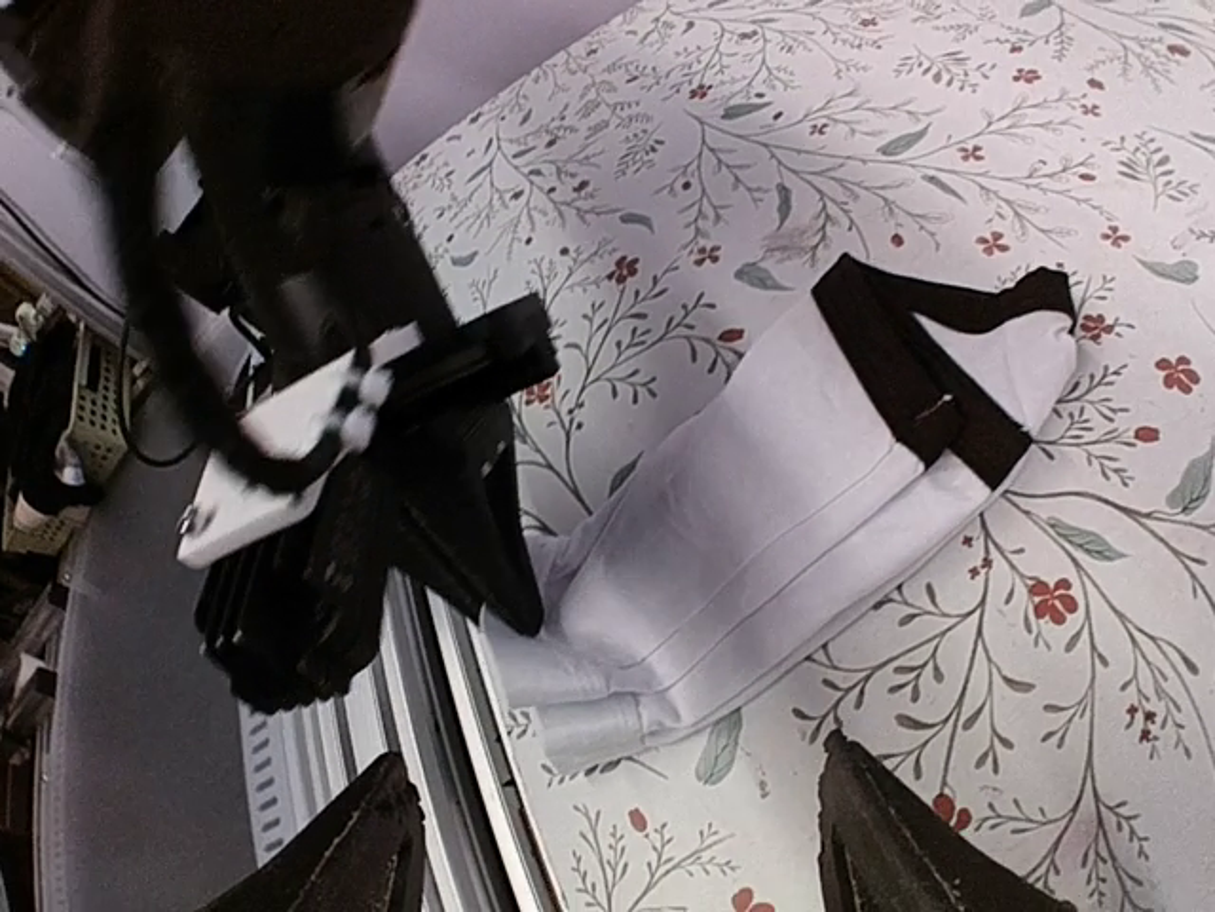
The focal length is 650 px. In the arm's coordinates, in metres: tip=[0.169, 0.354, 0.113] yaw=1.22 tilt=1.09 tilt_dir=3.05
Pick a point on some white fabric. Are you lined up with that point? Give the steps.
White fabric: at (783, 508)
Where the gripper would land if lowered vertically: (780, 798)
Gap right in the image ≈ 0.016 m
Gap up in the image ≈ 0.088 m
Image right, in the arm's axes = (cos(yaw), sin(yaw)) = (cos(1.22), sin(1.22)) = (0.344, 0.939)
Image up, in the arm's axes = (-sin(yaw), cos(yaw)) = (-0.939, 0.344)
Move = gap right × image right + gap up × image up = 0.016 × (0.344, 0.939) + 0.088 × (-0.939, 0.344) = (-0.077, 0.045) m
Target = tip + move = (0.169, 0.354) + (-0.077, 0.045) = (0.092, 0.399) m
Length of the move = √((-0.077)² + 0.045²) = 0.089 m
Lined up (within 0.02 m)? 0.089 ≥ 0.02, so no
